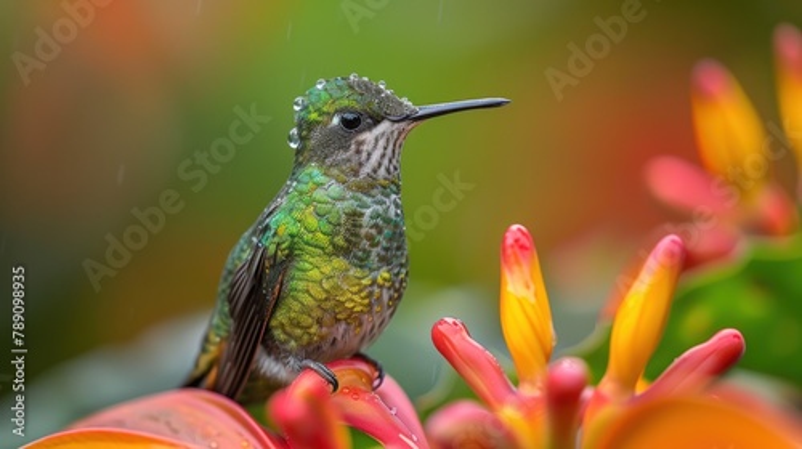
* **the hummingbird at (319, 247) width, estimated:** 1 inch.
